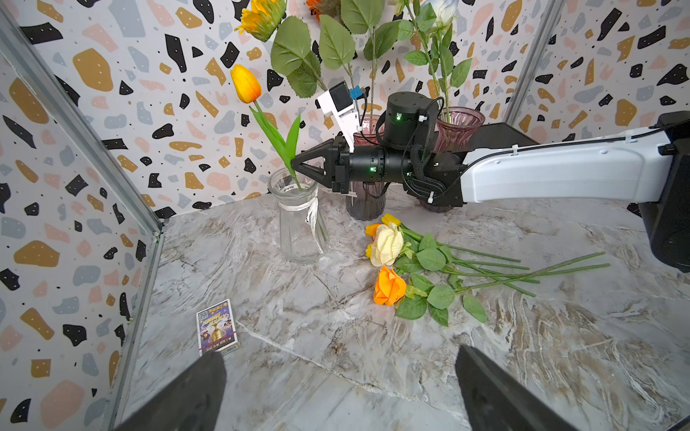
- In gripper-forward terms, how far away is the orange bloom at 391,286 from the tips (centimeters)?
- 28.0 cm
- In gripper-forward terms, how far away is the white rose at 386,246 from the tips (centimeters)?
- 33.3 cm
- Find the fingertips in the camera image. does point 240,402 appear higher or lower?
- Lower
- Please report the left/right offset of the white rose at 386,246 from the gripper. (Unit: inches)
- 3.5 in right
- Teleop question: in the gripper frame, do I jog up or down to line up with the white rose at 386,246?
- Down
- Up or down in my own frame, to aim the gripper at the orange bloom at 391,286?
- Down
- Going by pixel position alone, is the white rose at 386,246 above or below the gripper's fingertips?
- Above
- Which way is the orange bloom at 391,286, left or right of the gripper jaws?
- Right
